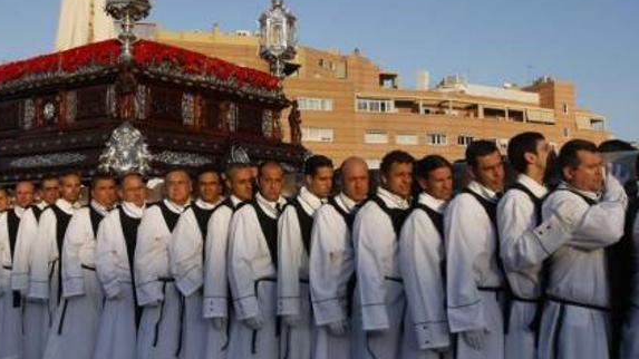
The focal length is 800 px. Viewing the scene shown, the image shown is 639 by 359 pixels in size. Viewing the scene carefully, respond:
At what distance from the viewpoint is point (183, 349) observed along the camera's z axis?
247 inches

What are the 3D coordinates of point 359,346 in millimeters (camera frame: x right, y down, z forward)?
(261, 1091, 5283)

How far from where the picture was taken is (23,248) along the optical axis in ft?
25.1

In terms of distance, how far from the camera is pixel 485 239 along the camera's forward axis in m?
4.54

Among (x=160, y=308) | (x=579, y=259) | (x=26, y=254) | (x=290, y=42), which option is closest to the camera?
(x=579, y=259)

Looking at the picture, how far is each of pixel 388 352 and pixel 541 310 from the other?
1.08 meters

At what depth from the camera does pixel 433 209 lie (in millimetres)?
4878

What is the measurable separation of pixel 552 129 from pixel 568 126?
8.35 ft

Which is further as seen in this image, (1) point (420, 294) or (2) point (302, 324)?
(2) point (302, 324)

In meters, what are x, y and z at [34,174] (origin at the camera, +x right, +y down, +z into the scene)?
(-3.61, -0.06, 9.94)

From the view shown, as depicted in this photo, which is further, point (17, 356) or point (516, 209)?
point (17, 356)

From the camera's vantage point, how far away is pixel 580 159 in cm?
429

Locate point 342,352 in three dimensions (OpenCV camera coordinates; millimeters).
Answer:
(156, 1168, 5434)

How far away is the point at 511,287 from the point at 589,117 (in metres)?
80.0

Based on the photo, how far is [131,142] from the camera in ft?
29.1

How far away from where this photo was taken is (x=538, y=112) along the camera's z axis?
70315mm

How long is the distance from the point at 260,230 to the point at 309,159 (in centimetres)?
62

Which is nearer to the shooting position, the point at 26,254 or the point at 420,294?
the point at 420,294

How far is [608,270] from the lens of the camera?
4253 mm

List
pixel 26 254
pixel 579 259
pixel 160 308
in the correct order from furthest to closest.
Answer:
1. pixel 26 254
2. pixel 160 308
3. pixel 579 259

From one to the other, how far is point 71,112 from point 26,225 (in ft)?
9.20

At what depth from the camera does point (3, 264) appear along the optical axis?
803 cm

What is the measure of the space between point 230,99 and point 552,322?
765 centimetres
